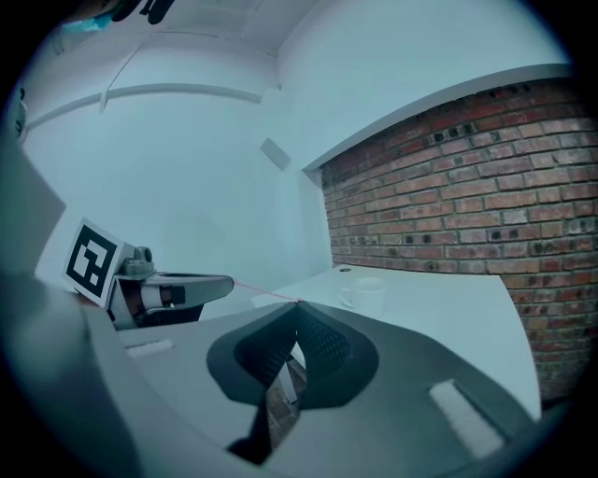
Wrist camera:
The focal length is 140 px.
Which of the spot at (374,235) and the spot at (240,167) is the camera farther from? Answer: the spot at (240,167)
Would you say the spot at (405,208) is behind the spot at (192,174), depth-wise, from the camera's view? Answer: no
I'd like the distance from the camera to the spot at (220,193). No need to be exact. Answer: 0.74 meters
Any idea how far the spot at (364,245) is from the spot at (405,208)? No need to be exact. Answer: 0.29 meters
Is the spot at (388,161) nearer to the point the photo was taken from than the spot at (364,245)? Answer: yes
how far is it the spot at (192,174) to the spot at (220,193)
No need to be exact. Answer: 0.21 meters
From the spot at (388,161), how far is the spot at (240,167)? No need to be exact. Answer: 0.84 meters
